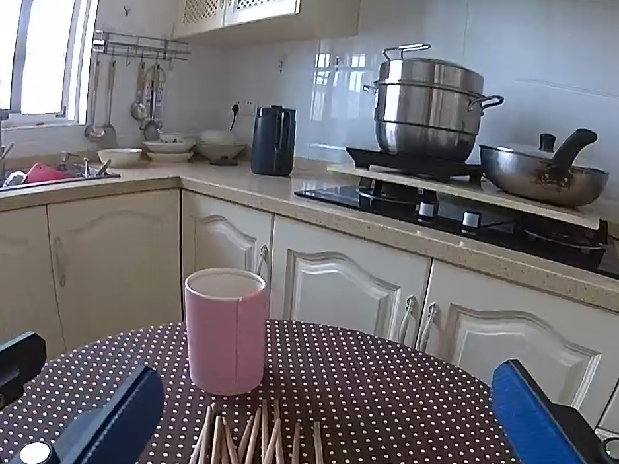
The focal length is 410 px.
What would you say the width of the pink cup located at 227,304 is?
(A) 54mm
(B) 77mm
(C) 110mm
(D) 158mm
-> (B)
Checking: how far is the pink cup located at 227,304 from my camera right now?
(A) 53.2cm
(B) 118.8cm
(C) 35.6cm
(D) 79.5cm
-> (C)
